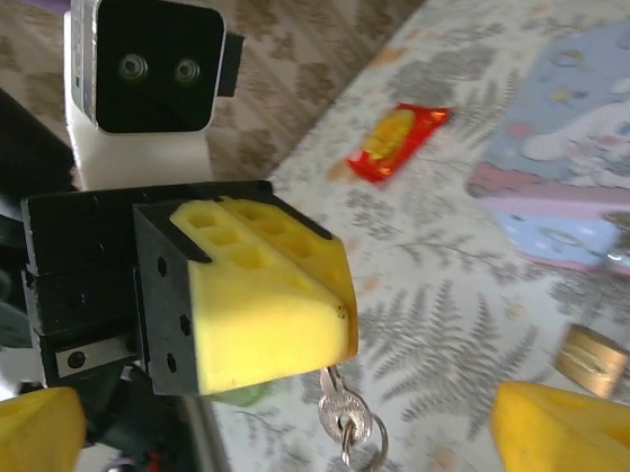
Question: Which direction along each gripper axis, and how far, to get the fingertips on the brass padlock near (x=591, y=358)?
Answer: 15.3 centimetres right; 7.3 centimetres down; 9.9 centimetres forward

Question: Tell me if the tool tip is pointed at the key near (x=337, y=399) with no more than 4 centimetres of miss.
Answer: yes

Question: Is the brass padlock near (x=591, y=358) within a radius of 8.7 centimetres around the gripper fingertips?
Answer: no

